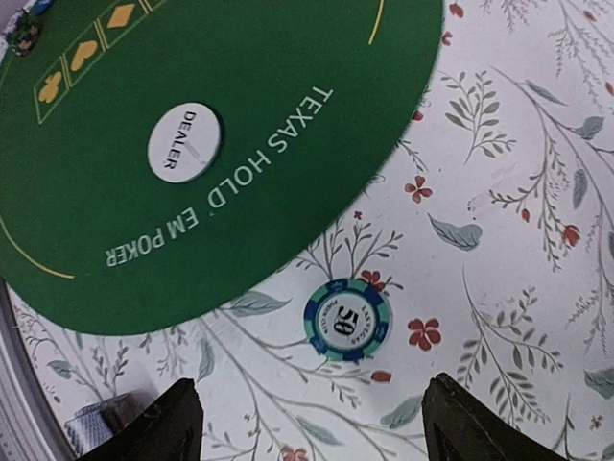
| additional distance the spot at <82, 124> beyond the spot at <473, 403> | 123 mm. |
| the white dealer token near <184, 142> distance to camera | 168 mm. |
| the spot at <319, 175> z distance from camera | 156 mm. |
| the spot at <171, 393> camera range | 80 mm. |
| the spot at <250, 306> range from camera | 159 mm. |
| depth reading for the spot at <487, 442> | 54 mm. |
